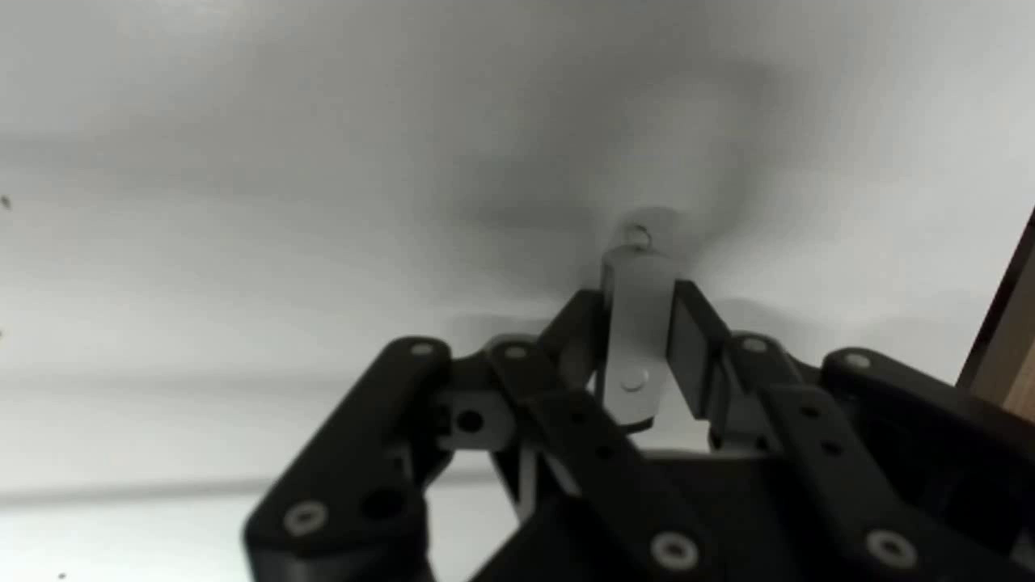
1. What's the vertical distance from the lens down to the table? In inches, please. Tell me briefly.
It's 5.4 inches up.
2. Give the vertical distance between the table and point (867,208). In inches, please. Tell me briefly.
It's 0.0 inches up.
